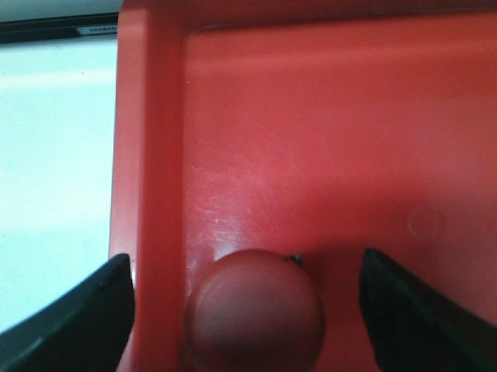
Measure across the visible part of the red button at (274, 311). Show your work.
True span: about 3.7 cm
Endpoints: (186, 311), (323, 311)
Span in the image = 323 - 186 = 137 px
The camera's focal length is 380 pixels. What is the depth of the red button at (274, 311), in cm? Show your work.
Depth = focal length * true span / span in the image = 380 * 3.7 / 137 = 10.3 cm
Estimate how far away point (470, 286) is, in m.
0.171
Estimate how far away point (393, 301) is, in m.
0.094
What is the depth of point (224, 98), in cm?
19.7
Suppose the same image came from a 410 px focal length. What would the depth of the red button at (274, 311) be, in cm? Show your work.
Depth = focal length * true span / span in the image = 410 * 3.7 / 137 = 11.1 cm
